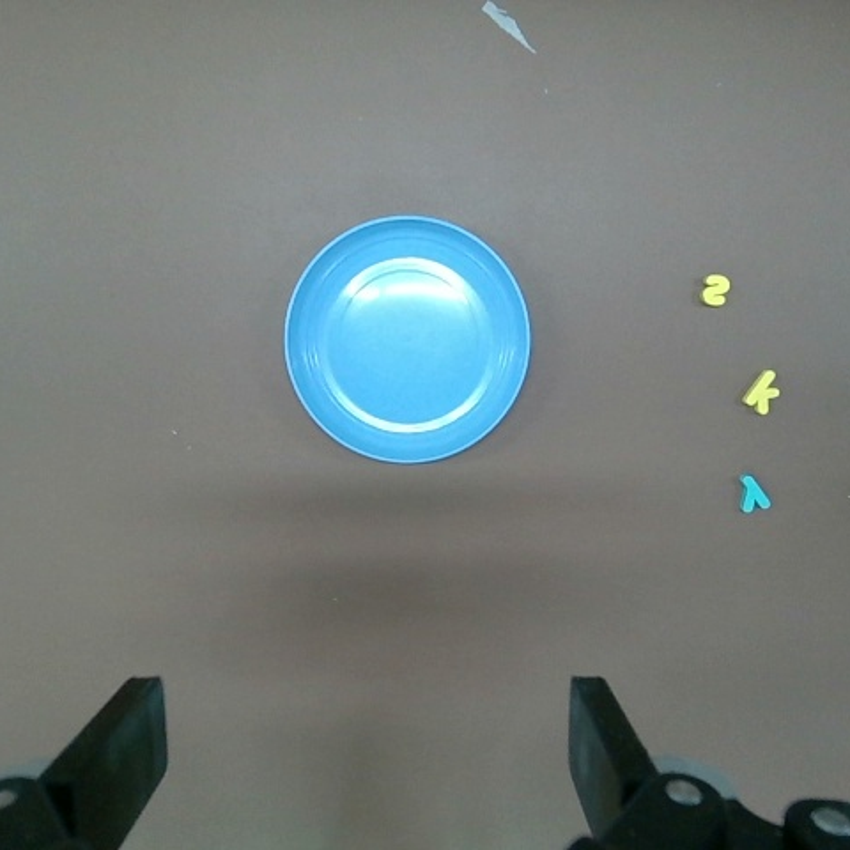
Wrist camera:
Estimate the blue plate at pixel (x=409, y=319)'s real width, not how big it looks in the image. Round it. 20 cm
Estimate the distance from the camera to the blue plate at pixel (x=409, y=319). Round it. 56 cm
